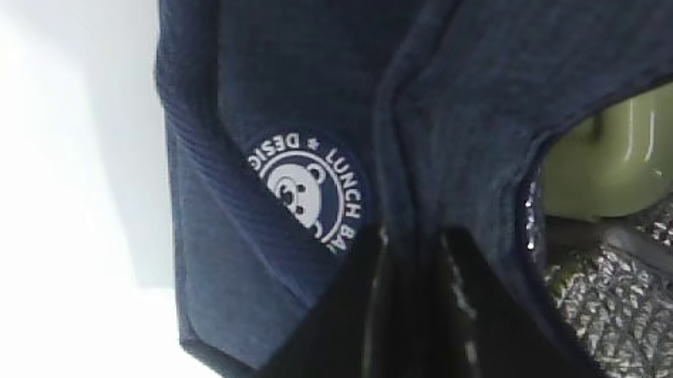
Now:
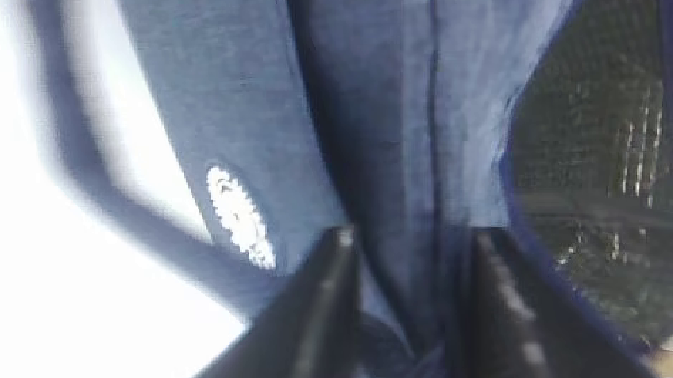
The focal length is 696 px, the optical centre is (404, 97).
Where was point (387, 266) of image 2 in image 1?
moved
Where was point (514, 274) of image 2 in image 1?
on the gripper
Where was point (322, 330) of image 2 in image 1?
on the gripper
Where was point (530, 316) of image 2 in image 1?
on the gripper
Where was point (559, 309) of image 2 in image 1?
on the gripper
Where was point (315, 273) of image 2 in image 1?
on the gripper
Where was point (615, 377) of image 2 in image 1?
on the gripper
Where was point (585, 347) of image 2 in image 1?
on the gripper
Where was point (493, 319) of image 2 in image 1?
on the gripper
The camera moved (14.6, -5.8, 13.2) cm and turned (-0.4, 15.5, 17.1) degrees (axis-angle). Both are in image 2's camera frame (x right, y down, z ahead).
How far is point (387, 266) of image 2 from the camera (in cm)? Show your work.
Same point in image 1: it moved, so can't triangulate
Depth ≈ 10.0 cm
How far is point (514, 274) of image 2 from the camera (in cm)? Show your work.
Same point in image 1: it moves with the camera, so can't triangulate
Depth ≈ 9.0 cm
